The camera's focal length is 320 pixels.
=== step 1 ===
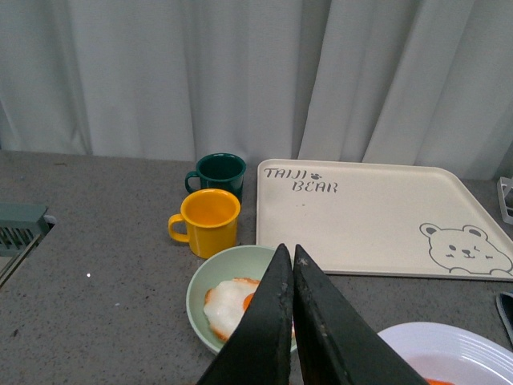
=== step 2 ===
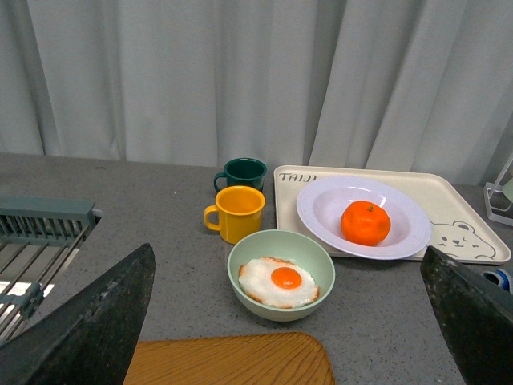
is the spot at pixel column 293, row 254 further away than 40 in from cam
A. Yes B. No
B
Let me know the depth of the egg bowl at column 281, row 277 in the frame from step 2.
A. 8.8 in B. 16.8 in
B
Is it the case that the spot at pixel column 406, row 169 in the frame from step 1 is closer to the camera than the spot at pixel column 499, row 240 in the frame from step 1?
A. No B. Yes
A
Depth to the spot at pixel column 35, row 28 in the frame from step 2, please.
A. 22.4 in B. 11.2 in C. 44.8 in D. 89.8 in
A
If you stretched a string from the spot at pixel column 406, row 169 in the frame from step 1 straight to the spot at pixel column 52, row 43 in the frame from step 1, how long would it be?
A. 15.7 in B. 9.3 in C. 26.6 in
C
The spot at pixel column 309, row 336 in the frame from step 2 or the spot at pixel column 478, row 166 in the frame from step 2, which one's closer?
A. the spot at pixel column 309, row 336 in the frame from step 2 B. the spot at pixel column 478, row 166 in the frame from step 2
A
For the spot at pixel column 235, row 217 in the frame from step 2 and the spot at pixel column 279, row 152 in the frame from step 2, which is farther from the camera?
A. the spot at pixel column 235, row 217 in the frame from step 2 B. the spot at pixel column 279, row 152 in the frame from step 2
B
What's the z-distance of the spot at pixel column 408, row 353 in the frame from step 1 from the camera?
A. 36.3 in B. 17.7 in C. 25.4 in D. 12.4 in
D
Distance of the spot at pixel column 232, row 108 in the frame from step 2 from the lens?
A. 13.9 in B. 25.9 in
B
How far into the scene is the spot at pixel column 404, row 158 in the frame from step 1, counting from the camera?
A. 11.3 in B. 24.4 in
B
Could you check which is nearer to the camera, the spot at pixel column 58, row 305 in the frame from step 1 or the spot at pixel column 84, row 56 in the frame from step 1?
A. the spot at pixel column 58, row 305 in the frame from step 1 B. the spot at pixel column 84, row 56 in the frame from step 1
A
